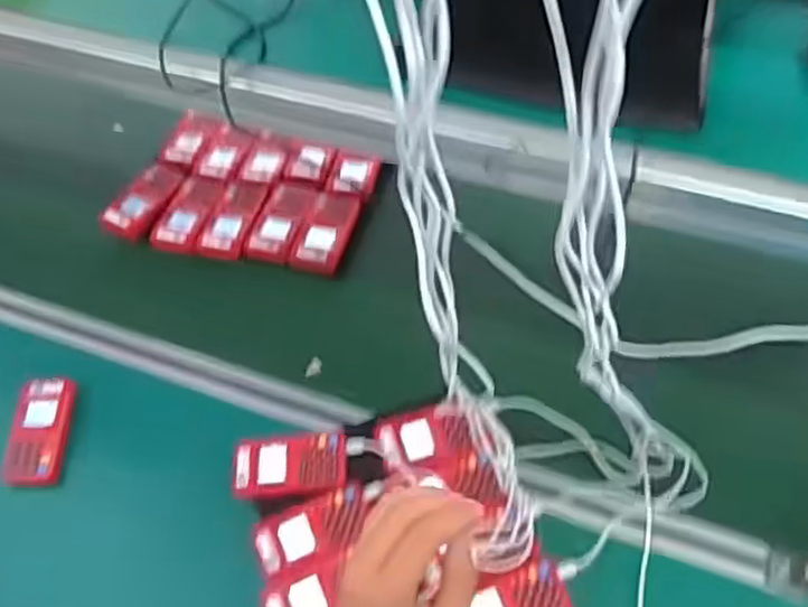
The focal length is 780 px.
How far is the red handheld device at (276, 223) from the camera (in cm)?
106.1
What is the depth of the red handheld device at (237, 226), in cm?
107.7
